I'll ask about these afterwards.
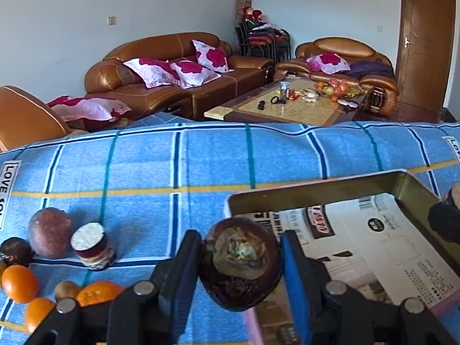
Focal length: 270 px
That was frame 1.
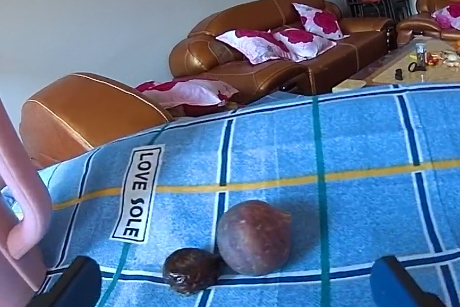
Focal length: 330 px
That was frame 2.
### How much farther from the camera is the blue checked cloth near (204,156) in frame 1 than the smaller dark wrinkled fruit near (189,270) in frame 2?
8.3 centimeters.

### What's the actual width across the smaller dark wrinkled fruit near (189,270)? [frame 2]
3.9 centimeters.

